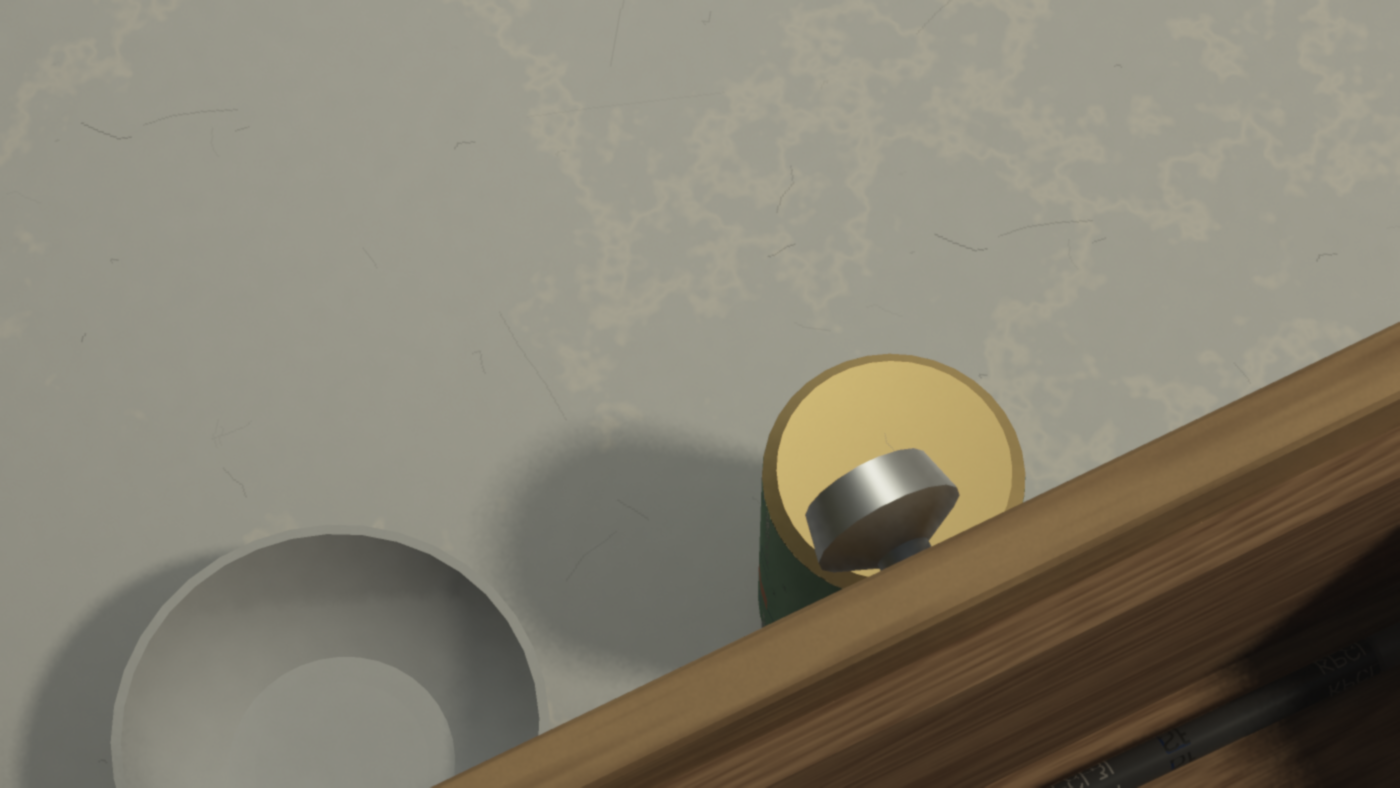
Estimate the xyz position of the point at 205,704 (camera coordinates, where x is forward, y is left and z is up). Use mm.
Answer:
(1080, 149, -94)

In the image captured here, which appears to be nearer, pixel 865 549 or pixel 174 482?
pixel 865 549

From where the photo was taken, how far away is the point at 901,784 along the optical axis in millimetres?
623

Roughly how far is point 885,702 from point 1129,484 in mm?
53

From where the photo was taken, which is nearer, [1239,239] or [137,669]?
[137,669]

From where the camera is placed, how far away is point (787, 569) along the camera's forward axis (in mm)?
1016

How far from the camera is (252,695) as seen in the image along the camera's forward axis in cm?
108.9

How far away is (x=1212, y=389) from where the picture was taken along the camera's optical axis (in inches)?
44.58

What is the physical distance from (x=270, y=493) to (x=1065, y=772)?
50.8 cm

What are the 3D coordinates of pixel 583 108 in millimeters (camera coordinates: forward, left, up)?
(1172, 38, 93)

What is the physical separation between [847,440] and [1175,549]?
412 millimetres

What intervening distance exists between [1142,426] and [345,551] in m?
0.253

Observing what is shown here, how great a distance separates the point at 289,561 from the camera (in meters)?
1.078

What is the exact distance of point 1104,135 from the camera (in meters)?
1.167

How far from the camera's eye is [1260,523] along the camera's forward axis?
59.9 cm

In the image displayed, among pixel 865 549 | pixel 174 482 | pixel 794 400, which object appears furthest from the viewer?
pixel 174 482

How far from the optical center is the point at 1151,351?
113.7 cm

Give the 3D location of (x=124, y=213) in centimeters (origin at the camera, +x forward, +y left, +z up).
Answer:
(115.8, 18.6, 5.8)

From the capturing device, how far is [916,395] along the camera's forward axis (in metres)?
1.013

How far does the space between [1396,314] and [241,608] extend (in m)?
0.376

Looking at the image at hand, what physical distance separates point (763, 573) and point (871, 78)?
19.9 centimetres

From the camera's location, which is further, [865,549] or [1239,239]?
[1239,239]

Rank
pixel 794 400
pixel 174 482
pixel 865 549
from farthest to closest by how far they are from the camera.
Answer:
pixel 174 482 > pixel 794 400 > pixel 865 549
